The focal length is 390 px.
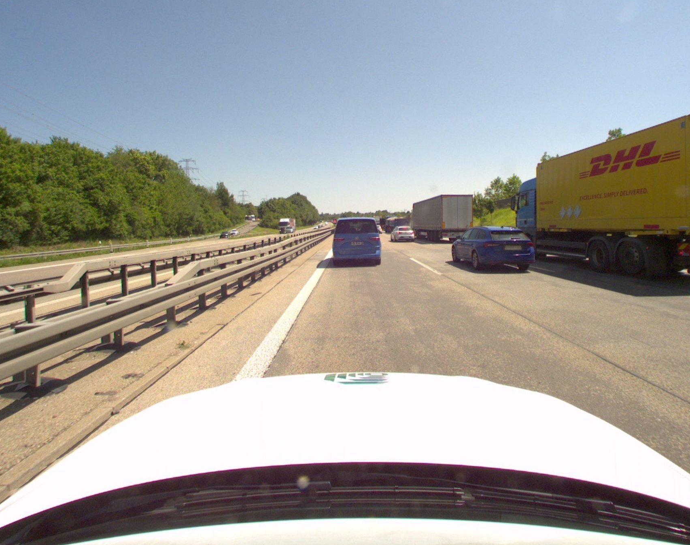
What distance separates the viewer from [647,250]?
10.1m

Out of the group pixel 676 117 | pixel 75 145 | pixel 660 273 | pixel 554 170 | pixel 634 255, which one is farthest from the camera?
pixel 75 145

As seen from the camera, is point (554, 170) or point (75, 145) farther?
point (75, 145)

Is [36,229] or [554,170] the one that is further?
[36,229]

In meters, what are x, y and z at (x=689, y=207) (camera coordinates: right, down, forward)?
(7.82, -1.45, 8.66)

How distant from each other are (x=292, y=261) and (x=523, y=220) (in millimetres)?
10515

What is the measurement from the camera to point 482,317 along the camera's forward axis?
21.2 feet

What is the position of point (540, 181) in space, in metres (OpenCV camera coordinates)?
(7.91, -3.64, 15.41)

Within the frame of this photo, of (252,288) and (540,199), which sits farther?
(540,199)

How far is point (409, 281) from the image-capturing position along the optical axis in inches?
421

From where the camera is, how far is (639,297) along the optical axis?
7.90 meters

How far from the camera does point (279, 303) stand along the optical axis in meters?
8.06

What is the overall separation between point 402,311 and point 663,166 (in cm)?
785

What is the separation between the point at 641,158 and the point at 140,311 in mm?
11961

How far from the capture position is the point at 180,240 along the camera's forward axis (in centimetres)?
7164

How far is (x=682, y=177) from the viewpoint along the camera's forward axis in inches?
344

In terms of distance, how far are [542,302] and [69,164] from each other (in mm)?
52006

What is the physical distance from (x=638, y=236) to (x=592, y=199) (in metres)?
2.16

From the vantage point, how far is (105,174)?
4805 centimetres

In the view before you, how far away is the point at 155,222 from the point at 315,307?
65603 mm

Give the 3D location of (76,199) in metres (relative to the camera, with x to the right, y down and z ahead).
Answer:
(-29.23, -7.97, 42.64)

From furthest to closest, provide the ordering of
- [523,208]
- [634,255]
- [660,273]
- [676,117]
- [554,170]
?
1. [523,208]
2. [554,170]
3. [634,255]
4. [660,273]
5. [676,117]

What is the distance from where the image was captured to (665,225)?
30.7ft
